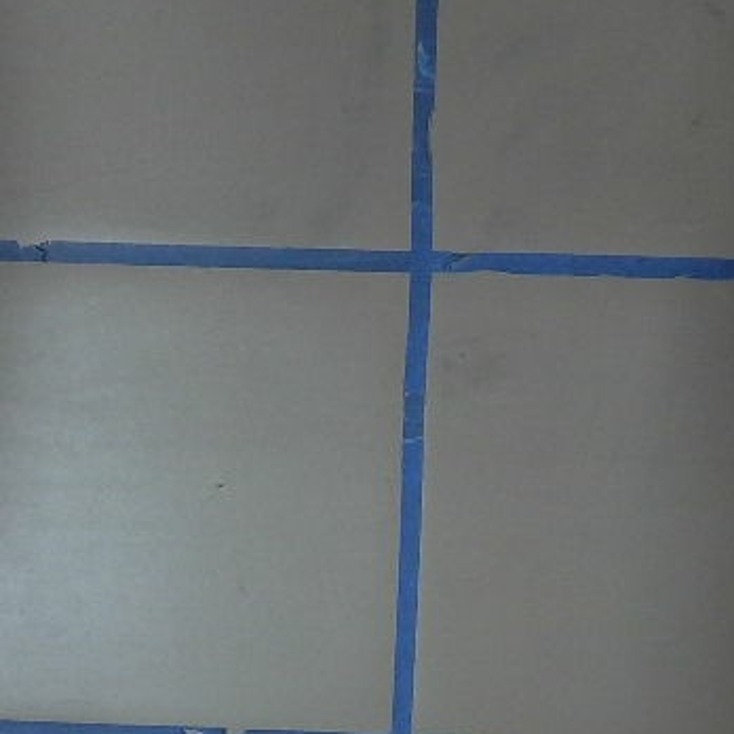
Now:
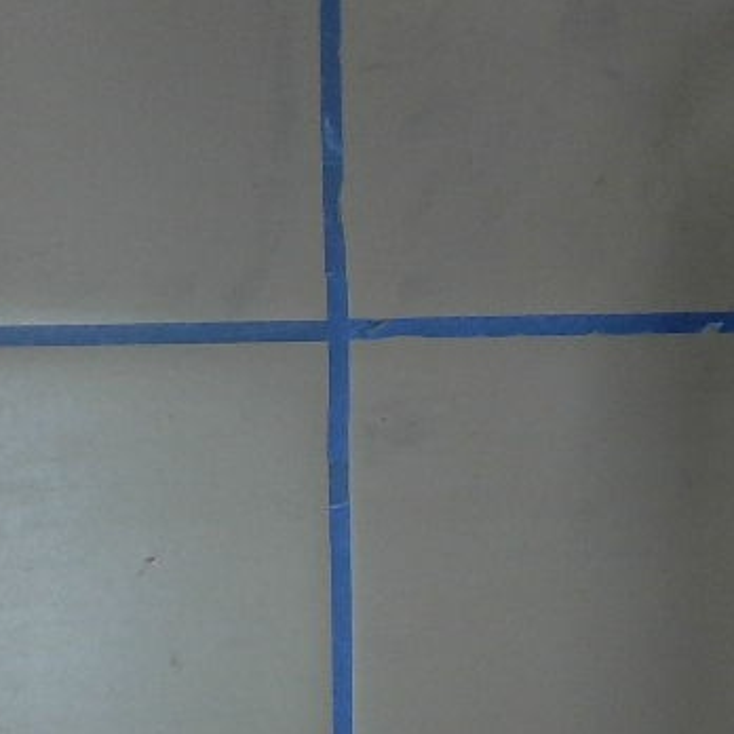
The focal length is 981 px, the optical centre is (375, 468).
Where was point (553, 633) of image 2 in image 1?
[620, 579]
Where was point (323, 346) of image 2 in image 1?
[405, 278]
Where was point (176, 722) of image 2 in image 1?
[237, 649]
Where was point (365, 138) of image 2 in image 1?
[460, 65]
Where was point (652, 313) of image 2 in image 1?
out of view
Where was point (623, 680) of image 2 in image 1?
[687, 628]
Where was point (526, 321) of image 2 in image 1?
[612, 261]
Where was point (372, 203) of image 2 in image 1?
[463, 133]
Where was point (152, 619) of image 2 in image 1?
[219, 545]
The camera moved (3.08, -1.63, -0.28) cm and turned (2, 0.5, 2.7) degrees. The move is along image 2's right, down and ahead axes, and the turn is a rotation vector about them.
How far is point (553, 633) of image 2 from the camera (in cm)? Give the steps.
Same point in image 1: (620, 579)
Lens distortion: small
With the camera's turn undone = (620, 579) rotated by (-2, -0.5, -2.7) degrees = (618, 602)
Parallax in x = 618 - 553 = 65 px
Pixels from centre = 618 - 375 = 243 px
Depth = (focal length * move right - pixels from centre * move ahead) / parallax = (981 * 3.08 - 243 * (-0.28)) / 65 = (3021.48 - (-68.04)) / 65 = 3089.52 / 65 = 47.5 cm
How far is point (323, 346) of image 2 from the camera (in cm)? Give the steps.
Same point in image 1: (405, 278)
Lens distortion: small
With the camera's turn undone = (405, 278) rotated by (-2, -0.5, -2.7) degrees = (388, 312)
Parallax in x = 388 - 323 = 65 px
Pixels from centre = 388 - 375 = 13 px
Depth = (focal length * move right - pixels from centre * move ahead) / parallax = (981 * 3.08 - 13 * (-0.28)) / 65 = (3021.48 - (-3.64)) / 65 = 3025.12 / 65 = 46.5 cm
